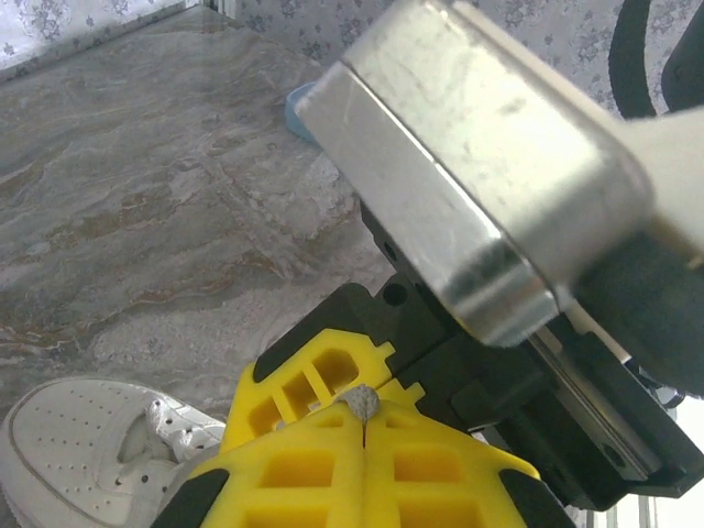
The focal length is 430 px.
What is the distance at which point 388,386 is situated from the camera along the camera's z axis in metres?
0.102

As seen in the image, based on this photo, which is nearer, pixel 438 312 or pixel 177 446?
pixel 438 312

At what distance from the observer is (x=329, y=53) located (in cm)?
75.6

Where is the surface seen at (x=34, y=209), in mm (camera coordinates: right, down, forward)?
(-293, -50, 387)

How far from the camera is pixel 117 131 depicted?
18.72 inches

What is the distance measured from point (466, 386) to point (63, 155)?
48.7 centimetres

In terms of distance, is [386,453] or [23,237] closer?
[386,453]

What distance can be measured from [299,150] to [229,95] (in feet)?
0.435

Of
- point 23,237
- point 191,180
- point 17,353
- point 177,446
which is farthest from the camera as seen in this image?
point 191,180

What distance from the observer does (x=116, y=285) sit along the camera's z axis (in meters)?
0.364

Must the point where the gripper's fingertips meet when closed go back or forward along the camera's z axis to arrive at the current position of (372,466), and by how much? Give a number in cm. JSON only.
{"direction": "back", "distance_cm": 2.9}

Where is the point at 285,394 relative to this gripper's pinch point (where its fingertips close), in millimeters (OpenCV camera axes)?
(-20, -1, 20)

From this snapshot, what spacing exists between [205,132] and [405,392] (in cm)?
49.1

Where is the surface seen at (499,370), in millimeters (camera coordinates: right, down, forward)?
(32, 24, 97)

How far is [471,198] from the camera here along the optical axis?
1.98 inches

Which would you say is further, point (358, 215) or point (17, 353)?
point (358, 215)

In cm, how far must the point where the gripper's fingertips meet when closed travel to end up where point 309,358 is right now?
2.6

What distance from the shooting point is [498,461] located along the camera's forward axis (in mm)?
65

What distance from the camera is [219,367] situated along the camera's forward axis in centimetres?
34.5

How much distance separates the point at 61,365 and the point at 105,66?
40.8cm

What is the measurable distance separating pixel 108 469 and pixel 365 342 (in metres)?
0.204

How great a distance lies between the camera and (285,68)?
0.647 m

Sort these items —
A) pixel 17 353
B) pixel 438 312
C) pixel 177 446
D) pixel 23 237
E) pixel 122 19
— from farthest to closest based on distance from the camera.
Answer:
pixel 122 19 > pixel 23 237 > pixel 17 353 > pixel 177 446 > pixel 438 312

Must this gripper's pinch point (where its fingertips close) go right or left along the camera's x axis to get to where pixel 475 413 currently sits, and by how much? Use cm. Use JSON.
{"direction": "right", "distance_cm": 2.5}

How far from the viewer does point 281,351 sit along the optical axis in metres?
0.116

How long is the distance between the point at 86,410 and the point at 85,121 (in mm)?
359

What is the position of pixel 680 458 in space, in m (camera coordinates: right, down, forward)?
(0.067, 0.040, 0.089)
